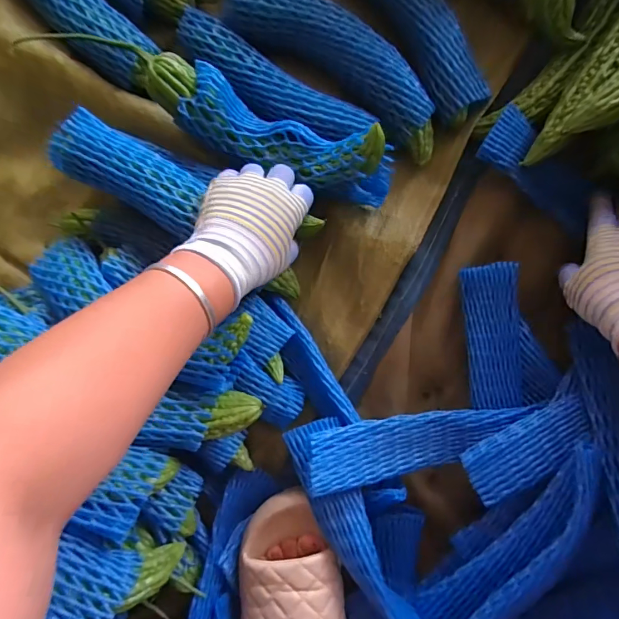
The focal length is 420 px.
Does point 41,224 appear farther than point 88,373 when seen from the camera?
Yes

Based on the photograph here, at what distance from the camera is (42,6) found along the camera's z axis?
17.24 inches

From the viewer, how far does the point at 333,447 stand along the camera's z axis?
0.380m

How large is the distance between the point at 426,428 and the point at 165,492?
0.249m

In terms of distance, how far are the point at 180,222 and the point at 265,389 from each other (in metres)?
0.177

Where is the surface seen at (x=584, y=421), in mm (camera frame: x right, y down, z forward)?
(239, 97, 365)

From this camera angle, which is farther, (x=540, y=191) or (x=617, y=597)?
(x=540, y=191)

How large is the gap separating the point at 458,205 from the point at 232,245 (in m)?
0.254

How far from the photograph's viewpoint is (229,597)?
0.421m

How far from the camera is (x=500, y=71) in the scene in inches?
17.11

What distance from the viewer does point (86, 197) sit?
0.471 m

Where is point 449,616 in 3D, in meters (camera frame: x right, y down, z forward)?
(0.130, 0.284, 0.389)

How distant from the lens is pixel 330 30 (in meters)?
0.412

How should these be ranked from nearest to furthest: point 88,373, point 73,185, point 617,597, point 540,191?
point 88,373 → point 617,597 → point 540,191 → point 73,185

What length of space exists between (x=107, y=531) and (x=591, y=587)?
40.0cm

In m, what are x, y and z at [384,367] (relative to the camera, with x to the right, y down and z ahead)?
(0.080, 0.062, 0.445)

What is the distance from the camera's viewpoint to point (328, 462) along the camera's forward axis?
1.231 feet

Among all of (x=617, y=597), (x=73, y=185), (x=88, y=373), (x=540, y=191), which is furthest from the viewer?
(x=73, y=185)

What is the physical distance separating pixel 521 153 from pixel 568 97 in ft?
0.188

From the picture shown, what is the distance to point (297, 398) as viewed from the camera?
424 millimetres

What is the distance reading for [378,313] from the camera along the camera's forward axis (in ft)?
1.448

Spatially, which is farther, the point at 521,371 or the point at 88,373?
the point at 521,371

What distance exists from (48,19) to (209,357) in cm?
40.0
